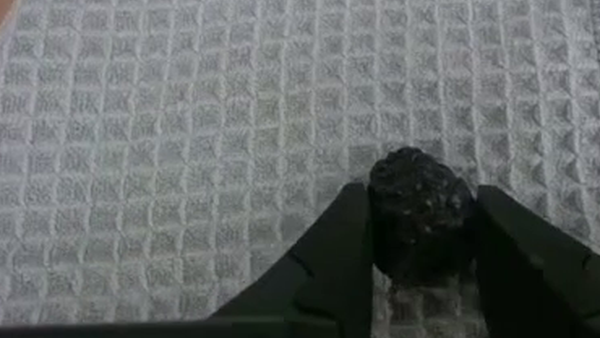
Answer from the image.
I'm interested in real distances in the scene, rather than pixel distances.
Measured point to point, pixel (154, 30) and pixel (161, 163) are 3 centimetres apart.
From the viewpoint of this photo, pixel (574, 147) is 10 centimetres away.
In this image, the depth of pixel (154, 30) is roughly 13 centimetres.
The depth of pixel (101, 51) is 13 centimetres.
